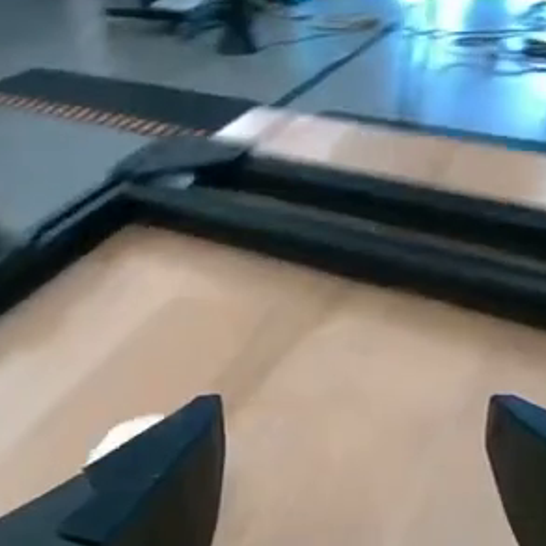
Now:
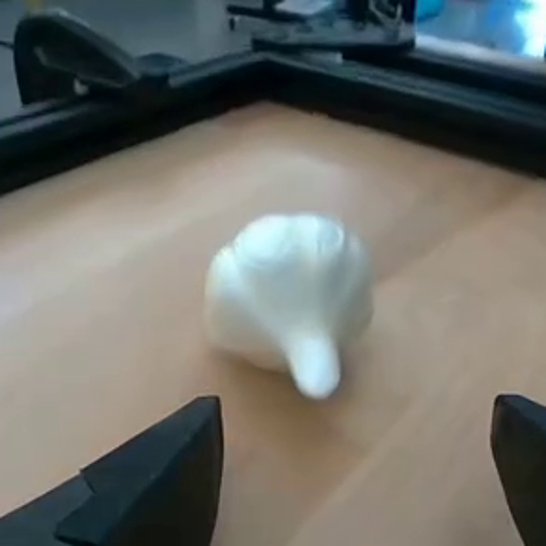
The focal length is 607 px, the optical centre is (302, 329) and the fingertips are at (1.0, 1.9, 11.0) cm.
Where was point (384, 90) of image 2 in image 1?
[229, 223]
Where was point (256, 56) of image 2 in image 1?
[114, 191]
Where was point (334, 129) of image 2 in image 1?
[193, 248]
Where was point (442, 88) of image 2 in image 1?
[280, 208]
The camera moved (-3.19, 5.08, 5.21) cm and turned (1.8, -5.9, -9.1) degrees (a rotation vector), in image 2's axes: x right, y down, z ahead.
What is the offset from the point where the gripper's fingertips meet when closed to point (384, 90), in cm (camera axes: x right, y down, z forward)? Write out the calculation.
Same point in image 1: (229, 223)
Lens distortion: small
Without the rotation = (229, 223) rotated by (-1.8, 5.9, 9.1) degrees = (308, 238)
Shift in y = 238 - 90 = 148 px
Pixels from centre = 238 - 329 = -91 px
Depth = (focal length · move down - pixels from centre · move ahead) / shift = (607 · 5.08 - (-91) · 5.21) / 148 = (3083.56 - (-474.11)) / 148 = 3557.67 / 148 = 24.0 cm
Right of the camera = (x - centre x) · depth / focal length = (384 - 302) · 24.0 / 607 = 3.2 cm
Down from the camera = (y - centre y) · depth / focal length = (90 - 329) · 24.0 / 607 = -9.4 cm
Offset = (right, down, depth) - fingertips = (3.2, -9.4, 24.0) - (1.0, 1.9, 11.0) = (2.2, -11.3, 13.0) cm
Between the fingers? no
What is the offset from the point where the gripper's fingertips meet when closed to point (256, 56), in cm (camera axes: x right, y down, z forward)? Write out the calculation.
Same point in image 1: (114, 191)
Lens distortion: small
Without the rotation = (114, 191) rotated by (-1.8, 5.9, 9.1) degrees = (203, 192)
Shift in y = 192 - 56 = 136 px
Pixels from centre = 192 - 329 = -137 px
Depth = (focal length · move down - pixels from centre · move ahead) / shift = (607 · 5.08 - (-137) · 5.21) / 136 = (3083.56 - (-713.77)) / 136 = 3797.33 / 136 = 27.9 cm
Right of the camera = (x - centre x) · depth / focal length = (256 - 302) · 27.9 / 607 = -2.1 cm
Down from the camera = (y - centre y) · depth / focal length = (56 - 329) · 27.9 / 607 = -12.5 cm
Offset = (right, down, depth) - fingertips = (-2.1, -12.5, 27.9) - (1.0, 1.9, 11.0) = (-3.1, -14.4, 16.9) cm
Between the fingers? no
